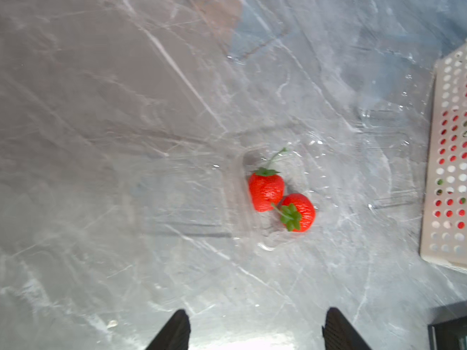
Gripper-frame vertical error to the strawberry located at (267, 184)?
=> down: 2.0 cm
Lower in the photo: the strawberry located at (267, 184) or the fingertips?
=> the fingertips
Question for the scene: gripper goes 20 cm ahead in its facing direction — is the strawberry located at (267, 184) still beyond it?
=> no
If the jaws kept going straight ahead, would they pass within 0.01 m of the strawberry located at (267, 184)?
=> no
